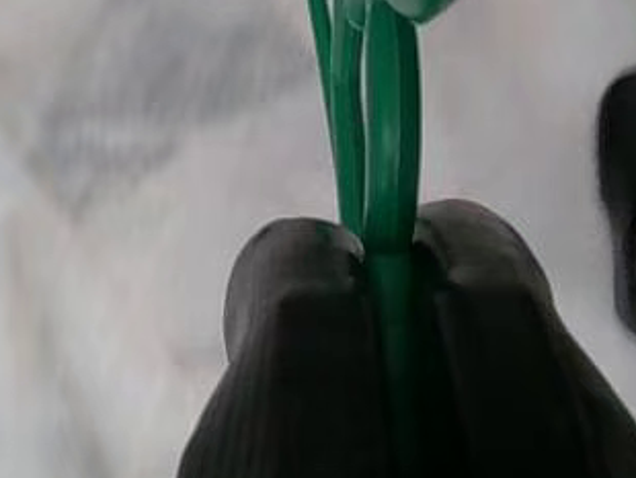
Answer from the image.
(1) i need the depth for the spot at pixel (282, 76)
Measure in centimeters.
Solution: 63.3 cm.
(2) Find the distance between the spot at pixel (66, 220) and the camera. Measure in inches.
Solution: 27.1 in.
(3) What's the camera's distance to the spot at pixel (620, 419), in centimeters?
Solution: 6.5 cm.
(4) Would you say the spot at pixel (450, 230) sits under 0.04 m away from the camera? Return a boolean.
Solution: False
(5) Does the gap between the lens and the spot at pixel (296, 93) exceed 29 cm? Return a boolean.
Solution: True
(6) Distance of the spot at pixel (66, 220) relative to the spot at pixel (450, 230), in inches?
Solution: 25.3 in.
